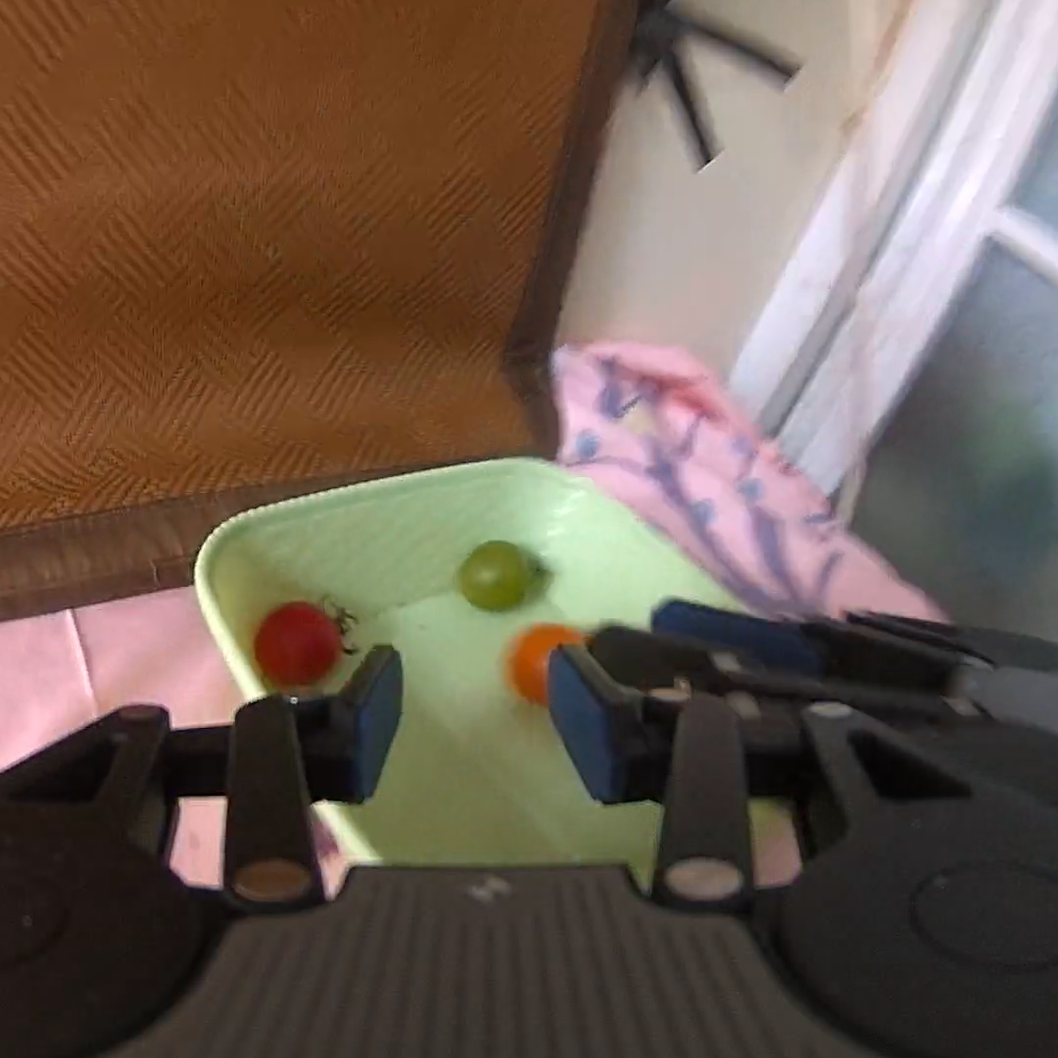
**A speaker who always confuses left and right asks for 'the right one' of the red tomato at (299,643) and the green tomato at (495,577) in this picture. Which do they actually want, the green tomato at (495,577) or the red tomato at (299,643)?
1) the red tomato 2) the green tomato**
1

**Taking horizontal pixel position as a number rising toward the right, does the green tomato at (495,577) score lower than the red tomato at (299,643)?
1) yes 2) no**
2

